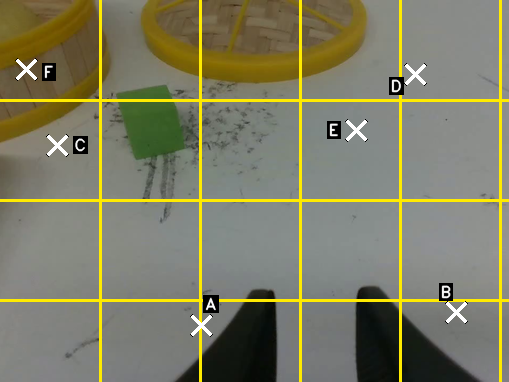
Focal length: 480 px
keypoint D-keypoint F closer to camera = Keypoint F
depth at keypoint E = 0.338 m
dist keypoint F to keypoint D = 0.291 m
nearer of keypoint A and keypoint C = Keypoint A
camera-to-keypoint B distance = 0.228 m
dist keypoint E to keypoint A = 0.181 m
